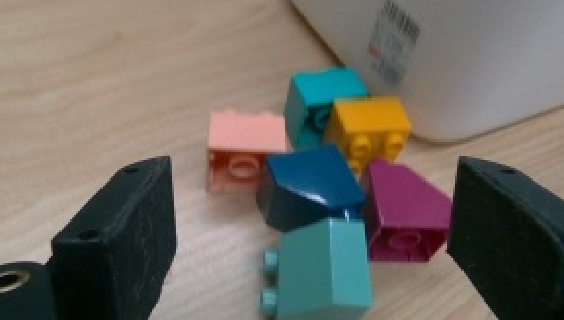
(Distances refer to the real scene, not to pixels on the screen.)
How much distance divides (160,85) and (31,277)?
0.589 ft

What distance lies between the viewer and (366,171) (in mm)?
182

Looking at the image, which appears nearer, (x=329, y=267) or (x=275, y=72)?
(x=329, y=267)

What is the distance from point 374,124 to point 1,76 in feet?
0.61

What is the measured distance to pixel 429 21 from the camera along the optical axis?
18.1 centimetres

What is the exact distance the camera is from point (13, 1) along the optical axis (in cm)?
25.6

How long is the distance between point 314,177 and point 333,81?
0.188 ft

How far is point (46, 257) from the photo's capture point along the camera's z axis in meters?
0.17

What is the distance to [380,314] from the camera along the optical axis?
0.17 m

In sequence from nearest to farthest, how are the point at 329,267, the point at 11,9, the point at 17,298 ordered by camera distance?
the point at 17,298
the point at 329,267
the point at 11,9

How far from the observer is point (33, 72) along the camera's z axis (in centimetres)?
22.5

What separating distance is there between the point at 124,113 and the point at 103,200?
0.15m

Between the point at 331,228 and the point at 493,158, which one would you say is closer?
the point at 331,228

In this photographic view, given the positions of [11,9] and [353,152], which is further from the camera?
[11,9]

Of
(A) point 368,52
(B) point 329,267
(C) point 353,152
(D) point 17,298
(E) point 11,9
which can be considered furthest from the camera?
(E) point 11,9

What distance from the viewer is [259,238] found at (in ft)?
0.61

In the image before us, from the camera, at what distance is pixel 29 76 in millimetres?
223

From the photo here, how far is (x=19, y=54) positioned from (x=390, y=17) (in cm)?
19.0

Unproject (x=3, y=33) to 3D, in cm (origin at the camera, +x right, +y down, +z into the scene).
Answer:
(-15.2, -6.9, 23.8)

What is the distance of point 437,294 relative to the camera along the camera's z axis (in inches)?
7.25

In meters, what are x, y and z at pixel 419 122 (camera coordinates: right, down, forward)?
(0.066, -0.018, 0.216)

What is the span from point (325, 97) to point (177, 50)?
10.0 cm

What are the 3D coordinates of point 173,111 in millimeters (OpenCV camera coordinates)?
(-55, -24, 223)
